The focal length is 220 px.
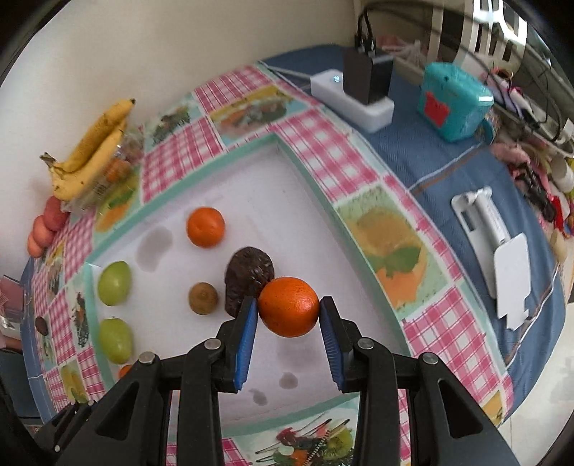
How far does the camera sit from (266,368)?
153 mm

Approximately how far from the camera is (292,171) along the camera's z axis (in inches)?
7.95

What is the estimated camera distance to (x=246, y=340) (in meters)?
0.084

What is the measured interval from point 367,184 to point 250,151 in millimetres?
116

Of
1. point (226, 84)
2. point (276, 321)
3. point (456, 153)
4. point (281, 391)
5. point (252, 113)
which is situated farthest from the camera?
point (226, 84)

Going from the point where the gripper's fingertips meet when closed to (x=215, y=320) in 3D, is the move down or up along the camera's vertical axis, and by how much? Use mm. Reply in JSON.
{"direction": "down", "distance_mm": 26}

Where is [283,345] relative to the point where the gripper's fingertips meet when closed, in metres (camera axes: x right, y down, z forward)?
(-0.003, 0.039, 0.028)

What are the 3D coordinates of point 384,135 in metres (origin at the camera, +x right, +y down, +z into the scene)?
(0.110, -0.125, 0.207)

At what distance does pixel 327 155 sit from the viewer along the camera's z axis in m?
0.205

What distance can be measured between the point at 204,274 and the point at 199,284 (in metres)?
0.023

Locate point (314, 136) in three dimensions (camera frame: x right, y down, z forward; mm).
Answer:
(30, -117, 212)

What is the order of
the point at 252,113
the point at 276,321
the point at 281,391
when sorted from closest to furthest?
1. the point at 276,321
2. the point at 281,391
3. the point at 252,113

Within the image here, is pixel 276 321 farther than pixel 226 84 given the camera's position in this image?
No

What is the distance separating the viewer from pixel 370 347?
7.3cm

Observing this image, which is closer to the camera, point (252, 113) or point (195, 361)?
point (195, 361)

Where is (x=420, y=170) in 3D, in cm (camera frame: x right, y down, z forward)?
(13.6, -7.7, 18.3)

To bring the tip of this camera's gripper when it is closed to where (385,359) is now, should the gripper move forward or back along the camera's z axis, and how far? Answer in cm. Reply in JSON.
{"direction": "back", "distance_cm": 6.4}

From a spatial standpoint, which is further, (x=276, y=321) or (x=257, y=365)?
(x=257, y=365)

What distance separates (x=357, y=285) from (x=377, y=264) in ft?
0.083

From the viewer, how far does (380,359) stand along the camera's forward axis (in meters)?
0.065

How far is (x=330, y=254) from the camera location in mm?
172

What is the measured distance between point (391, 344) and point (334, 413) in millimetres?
71

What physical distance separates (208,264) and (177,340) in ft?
0.256

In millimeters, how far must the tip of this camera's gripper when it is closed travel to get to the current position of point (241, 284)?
39

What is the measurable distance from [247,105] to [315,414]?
0.351m

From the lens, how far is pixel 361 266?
0.500 feet

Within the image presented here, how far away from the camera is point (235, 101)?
10.84 inches
